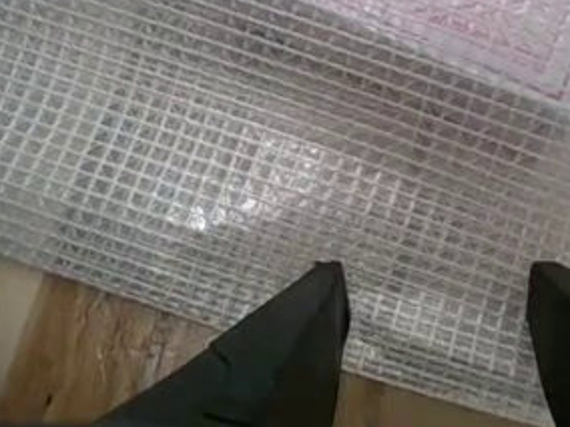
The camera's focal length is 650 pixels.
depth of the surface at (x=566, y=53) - 4.4 inches
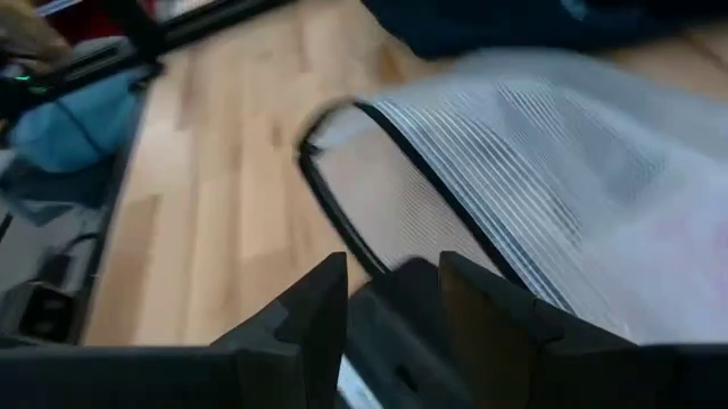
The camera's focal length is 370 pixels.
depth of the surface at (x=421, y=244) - 10.0 inches
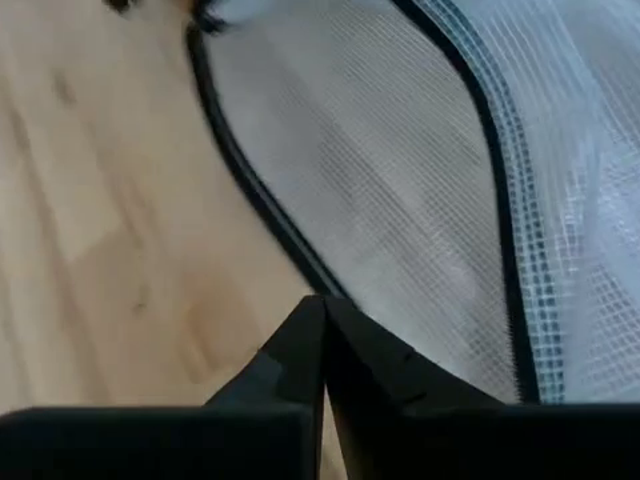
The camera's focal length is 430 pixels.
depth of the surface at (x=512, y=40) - 9.1 inches
